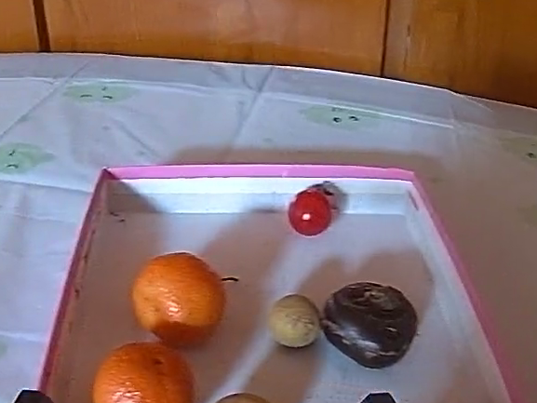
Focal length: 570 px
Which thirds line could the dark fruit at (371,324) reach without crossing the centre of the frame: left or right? right
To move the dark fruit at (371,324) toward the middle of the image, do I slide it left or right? left
